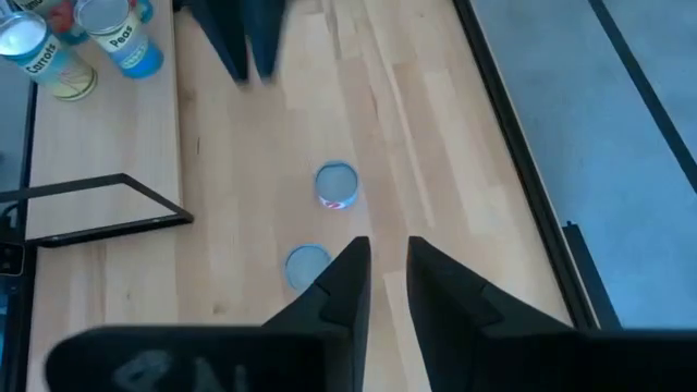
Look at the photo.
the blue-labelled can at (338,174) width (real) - 6.1 centimeters
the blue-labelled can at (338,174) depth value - 51.8 centimeters
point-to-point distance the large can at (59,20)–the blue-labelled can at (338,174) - 46.0 centimeters
